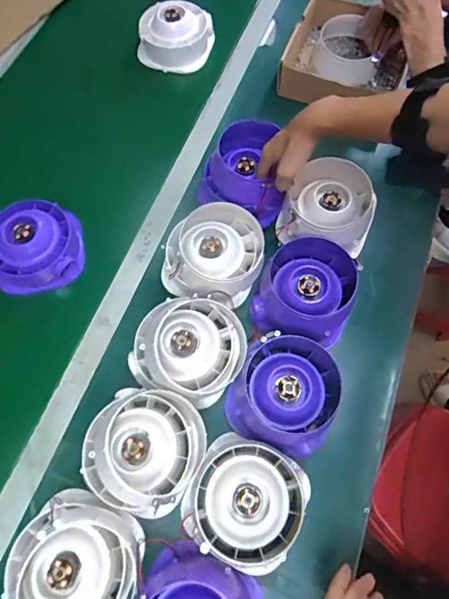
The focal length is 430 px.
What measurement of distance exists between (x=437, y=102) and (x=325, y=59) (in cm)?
48.0

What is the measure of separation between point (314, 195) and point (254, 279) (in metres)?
0.157

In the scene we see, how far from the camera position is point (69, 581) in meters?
0.472

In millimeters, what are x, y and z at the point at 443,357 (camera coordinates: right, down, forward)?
(679, 179, 1348)

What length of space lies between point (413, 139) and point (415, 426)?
0.649m

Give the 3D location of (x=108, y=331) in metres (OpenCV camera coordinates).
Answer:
(-0.166, 0.045, 0.623)

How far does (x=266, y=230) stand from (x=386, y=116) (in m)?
0.277

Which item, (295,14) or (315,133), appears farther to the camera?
(295,14)

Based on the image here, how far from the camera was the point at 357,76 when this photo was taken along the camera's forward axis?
2.560ft

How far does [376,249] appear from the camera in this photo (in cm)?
67.2

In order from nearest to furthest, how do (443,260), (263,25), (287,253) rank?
(287,253) → (263,25) → (443,260)

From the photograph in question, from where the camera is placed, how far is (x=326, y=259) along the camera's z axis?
62.0cm

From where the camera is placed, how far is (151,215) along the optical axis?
709 millimetres

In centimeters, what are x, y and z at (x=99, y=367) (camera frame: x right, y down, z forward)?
(-17.5, 9.4, 61.2)

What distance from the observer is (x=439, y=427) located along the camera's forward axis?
0.869 m

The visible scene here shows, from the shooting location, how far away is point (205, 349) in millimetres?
569

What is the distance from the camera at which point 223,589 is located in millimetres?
476

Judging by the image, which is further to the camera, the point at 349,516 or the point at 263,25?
the point at 263,25

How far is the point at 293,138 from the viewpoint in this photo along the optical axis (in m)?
0.513

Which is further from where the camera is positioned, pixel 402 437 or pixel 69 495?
pixel 402 437

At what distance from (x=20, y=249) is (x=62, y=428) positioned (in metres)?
0.259

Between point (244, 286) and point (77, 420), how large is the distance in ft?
0.950

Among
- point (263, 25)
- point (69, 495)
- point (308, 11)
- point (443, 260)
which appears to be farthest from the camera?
point (443, 260)
